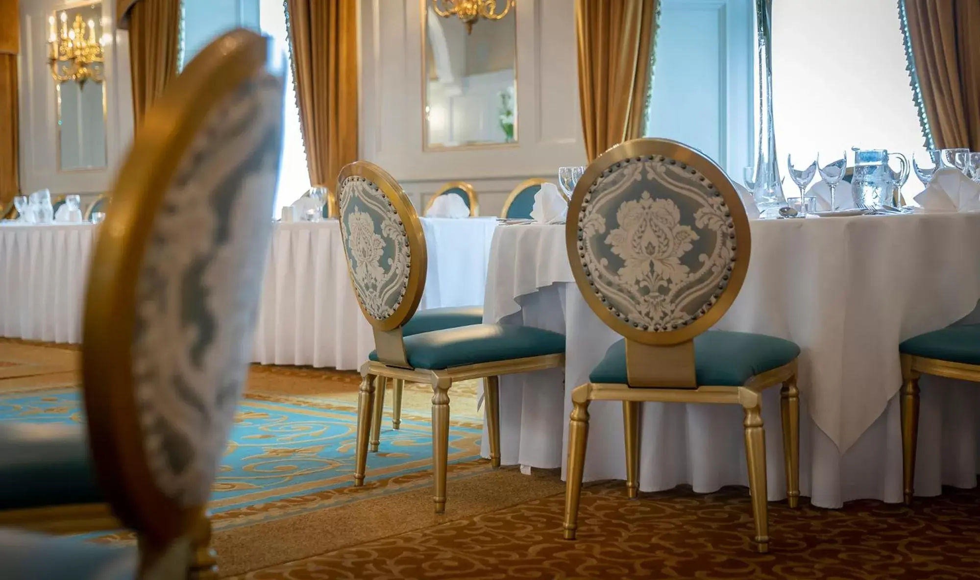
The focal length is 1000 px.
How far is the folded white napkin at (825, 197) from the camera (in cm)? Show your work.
Edge pixels: (805, 195), (852, 194)
Real size ~ 15.0 cm
Size in the image = sqrt((852 - 805)**2 + (195 - 194)**2) = 47 px
Distance from the camera = focal length * real size / size in the image = 1000 * 15.0 / 47 = 319.1 cm
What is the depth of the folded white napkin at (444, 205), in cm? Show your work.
Edge pixels: (425, 211), (469, 213)
Real size ~ 25.7 cm
Size in the image = sqrt((469 - 425)**2 + (213 - 211)**2) = 44 px
Distance from the camera = focal length * real size / size in the image = 1000 * 25.7 / 44 = 584.1 cm
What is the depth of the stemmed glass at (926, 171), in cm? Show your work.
Edge pixels: (926, 150), (926, 186)
Real size ~ 11.3 cm
Size in the image = 186 - 150 = 36 px
Distance from the camera = focal length * real size / size in the image = 1000 * 11.3 / 36 = 313.9 cm
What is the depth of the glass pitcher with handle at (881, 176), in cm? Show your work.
Edge pixels: (879, 149), (879, 211)
Real size ~ 18.8 cm
Size in the image = 211 - 149 = 62 px
Distance from the camera = focal length * real size / size in the image = 1000 * 18.8 / 62 = 303.2 cm
